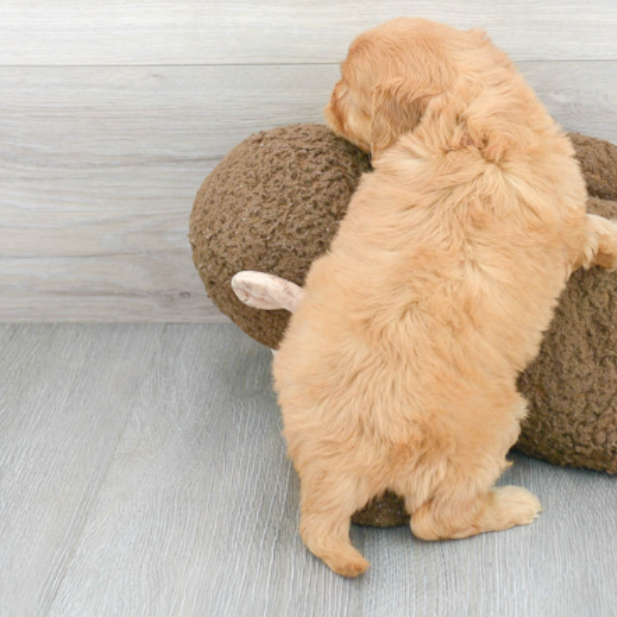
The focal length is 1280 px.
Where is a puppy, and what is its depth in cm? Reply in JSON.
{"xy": [432, 291], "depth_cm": 66.5}
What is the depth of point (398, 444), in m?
0.658
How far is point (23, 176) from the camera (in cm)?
91.1
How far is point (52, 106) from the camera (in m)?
0.890
